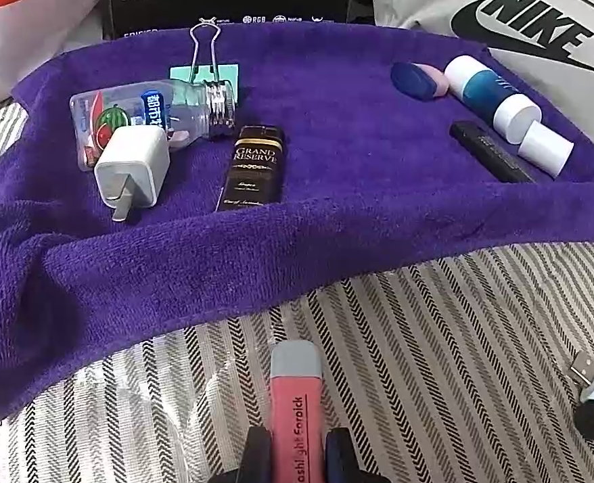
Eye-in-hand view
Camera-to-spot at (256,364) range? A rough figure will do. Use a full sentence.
The spot at (256,364) is at a depth of 14 cm.

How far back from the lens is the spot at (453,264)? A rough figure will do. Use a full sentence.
The photo places the spot at (453,264) at a depth of 18 cm.

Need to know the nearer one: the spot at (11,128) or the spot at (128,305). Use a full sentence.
In the comparison between the spot at (11,128) and the spot at (128,305), the closer to the camera is the spot at (128,305).

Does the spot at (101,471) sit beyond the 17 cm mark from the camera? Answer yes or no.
no

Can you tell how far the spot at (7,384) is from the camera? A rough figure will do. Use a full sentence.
Seen from the camera, the spot at (7,384) lies at a depth of 10 cm.

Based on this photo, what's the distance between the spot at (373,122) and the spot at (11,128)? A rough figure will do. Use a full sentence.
The actual distance between the spot at (373,122) and the spot at (11,128) is close to 25 cm.

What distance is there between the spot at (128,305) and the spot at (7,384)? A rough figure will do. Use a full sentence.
Measured point to point, the spot at (128,305) and the spot at (7,384) are 5 cm apart.

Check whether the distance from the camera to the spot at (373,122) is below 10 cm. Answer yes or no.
no

